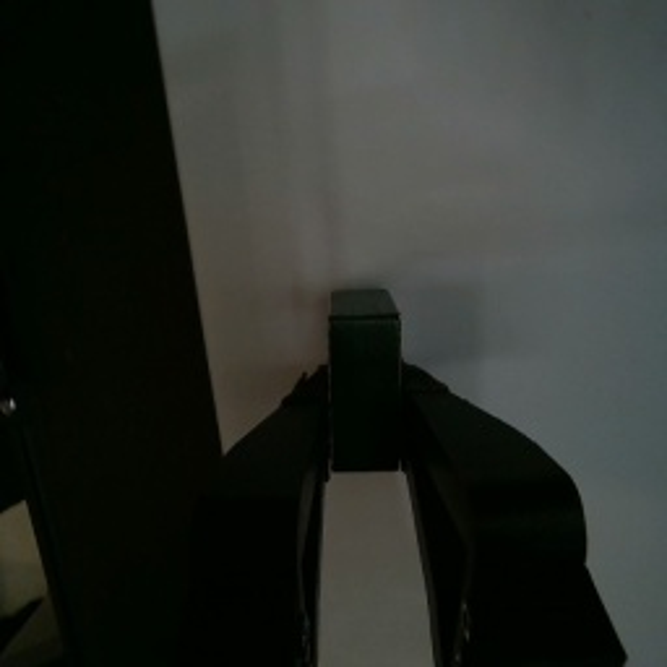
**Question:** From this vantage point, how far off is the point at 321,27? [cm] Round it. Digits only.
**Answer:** 15

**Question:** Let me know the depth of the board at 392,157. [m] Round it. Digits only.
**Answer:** 0.15

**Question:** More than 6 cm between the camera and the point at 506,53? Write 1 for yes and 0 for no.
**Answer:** 1

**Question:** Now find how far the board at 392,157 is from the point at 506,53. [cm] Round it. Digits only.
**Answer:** 5

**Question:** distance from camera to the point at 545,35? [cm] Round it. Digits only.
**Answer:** 14

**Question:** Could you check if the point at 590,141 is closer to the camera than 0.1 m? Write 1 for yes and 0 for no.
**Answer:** 0

